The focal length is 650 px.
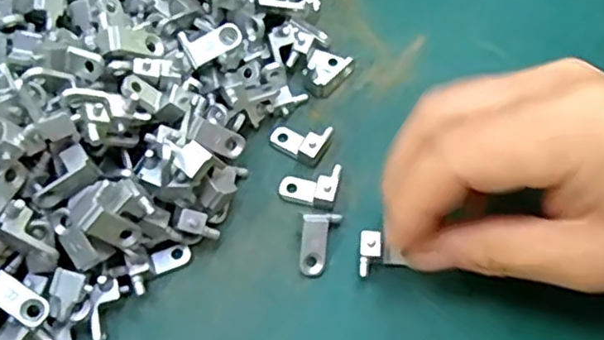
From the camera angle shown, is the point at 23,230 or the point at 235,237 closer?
the point at 23,230

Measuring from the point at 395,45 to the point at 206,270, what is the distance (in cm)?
13.1

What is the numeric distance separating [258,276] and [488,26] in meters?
0.16

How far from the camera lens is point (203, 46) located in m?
0.26

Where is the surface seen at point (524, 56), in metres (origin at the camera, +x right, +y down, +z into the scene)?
(0.100, -0.051, 0.285)

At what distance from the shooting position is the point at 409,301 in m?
0.24

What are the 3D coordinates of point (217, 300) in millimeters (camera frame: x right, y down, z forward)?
(-32, 49, 246)

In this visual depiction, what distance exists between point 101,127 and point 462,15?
0.570 ft

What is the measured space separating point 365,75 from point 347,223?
70 millimetres

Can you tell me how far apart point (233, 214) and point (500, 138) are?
0.12 metres

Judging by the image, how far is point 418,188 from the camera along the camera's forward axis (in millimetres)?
201

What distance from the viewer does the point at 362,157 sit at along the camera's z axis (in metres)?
0.27

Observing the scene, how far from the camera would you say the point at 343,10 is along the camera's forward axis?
0.988 ft

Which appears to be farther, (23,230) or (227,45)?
(227,45)

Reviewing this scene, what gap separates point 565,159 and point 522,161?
1.2 cm

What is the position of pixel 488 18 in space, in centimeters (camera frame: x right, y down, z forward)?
(8.8, -7.1, 30.1)

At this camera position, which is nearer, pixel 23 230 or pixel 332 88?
pixel 23 230

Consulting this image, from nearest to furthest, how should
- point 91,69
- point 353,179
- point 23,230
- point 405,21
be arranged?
point 23,230 → point 91,69 → point 353,179 → point 405,21

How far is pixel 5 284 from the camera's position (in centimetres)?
21.9

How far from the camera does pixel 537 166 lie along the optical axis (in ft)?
0.60

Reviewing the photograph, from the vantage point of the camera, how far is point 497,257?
209mm

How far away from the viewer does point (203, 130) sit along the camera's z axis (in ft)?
0.81

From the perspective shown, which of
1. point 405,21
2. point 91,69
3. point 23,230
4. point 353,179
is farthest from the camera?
point 405,21
